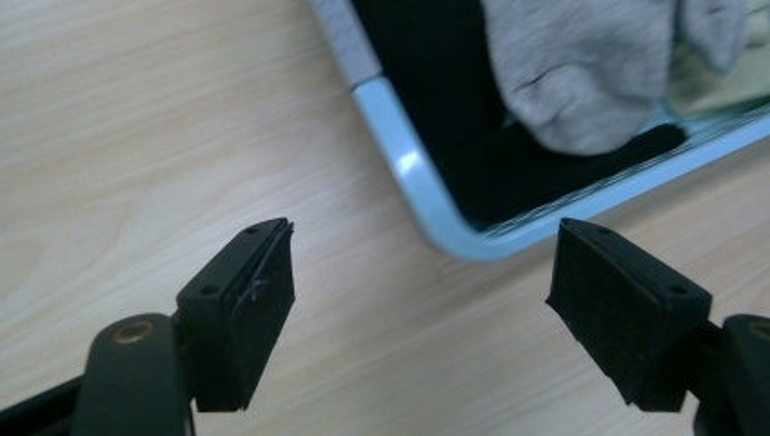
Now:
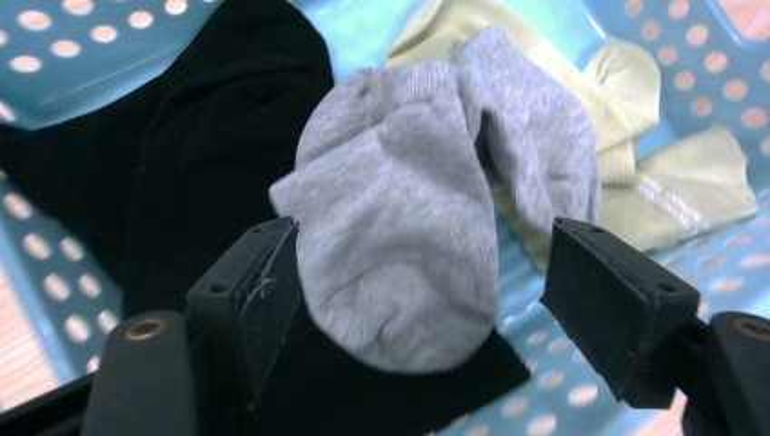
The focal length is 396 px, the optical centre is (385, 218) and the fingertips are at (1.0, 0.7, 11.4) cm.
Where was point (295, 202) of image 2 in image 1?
[502, 9]
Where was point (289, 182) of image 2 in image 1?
out of view
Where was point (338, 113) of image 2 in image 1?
out of view
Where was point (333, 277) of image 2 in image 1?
[525, 68]
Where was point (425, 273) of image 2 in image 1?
[597, 74]
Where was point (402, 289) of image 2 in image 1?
[580, 78]
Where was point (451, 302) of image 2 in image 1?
[617, 97]
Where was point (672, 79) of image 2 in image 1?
out of view
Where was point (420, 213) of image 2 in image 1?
[610, 12]
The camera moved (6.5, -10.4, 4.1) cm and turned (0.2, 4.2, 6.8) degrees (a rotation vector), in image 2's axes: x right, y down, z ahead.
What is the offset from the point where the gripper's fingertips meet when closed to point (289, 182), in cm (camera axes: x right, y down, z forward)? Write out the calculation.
Same point in image 1: out of view, so can't triangulate
Depth by eye ~ 14.8 cm
Right of the camera = (x - centre x) * depth / focal length = (289 - 385) * 14.8 / 396 = -3.6 cm
Down from the camera = (y - centre y) * depth / focal length = (182 - 218) * 14.8 / 396 = -1.3 cm
From the fingertips = (right, down, depth) - fingertips = (-3.6, -1.3, 14.8) - (1.0, 0.7, 11.4) = (-4.6, -2.0, 3.4) cm
Between the fingers? no
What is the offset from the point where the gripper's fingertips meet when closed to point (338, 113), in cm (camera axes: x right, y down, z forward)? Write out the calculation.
Same point in image 1: out of view, so can't triangulate
Depth by eye ~ 15.9 cm
Right of the camera = (x - centre x) * depth / focal length = (338 - 385) * 15.9 / 396 = -1.9 cm
Down from the camera = (y - centre y) * depth / focal length = (113 - 218) * 15.9 / 396 = -4.2 cm
From the fingertips = (right, down, depth) - fingertips = (-1.9, -4.2, 15.9) - (1.0, 0.7, 11.4) = (-2.9, -4.9, 4.5) cm
Between the fingers? no
